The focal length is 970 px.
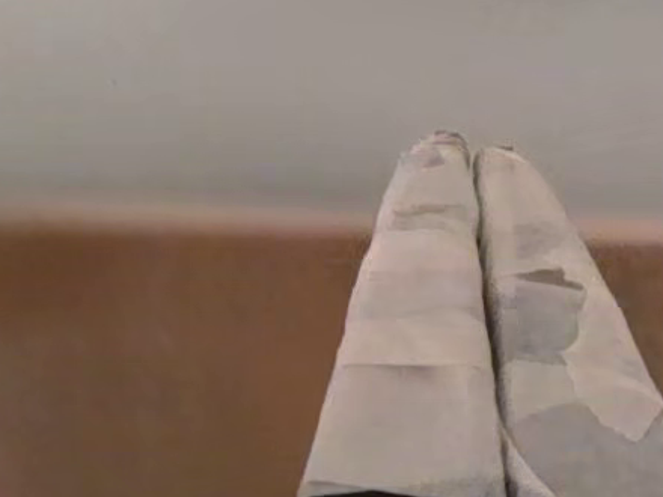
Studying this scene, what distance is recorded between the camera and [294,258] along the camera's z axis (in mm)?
902

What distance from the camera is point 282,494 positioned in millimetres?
882

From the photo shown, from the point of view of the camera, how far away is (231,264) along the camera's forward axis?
928 mm

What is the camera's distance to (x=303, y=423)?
0.88m

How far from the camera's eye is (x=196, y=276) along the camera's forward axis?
0.94 meters
